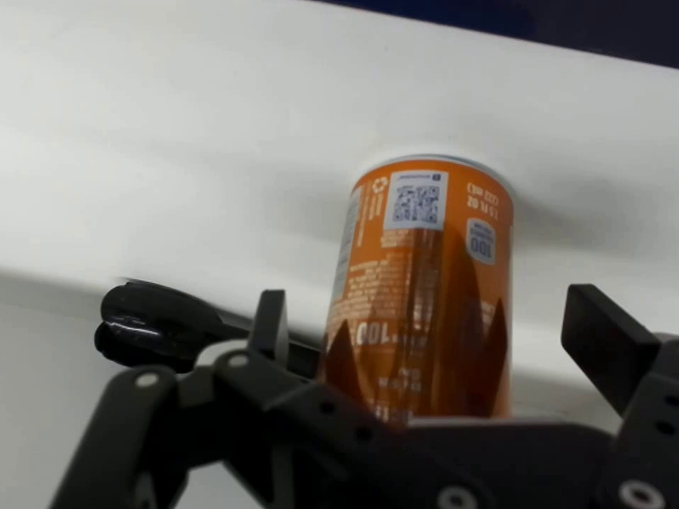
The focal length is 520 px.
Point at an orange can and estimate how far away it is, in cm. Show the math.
Pixel: (418, 282)
Edge pixels: (333, 286), (510, 294)
Size in pixels = sqrt((510 - 333)^2 + (294 - 286)^2) = 177 px
True size: about 5.4 cm
Depth = focal length * true size / size in pixels = 520 * 5.4 / 177 = 15.9 cm
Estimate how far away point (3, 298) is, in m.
0.38
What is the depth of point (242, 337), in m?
0.32
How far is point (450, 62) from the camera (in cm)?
13.3
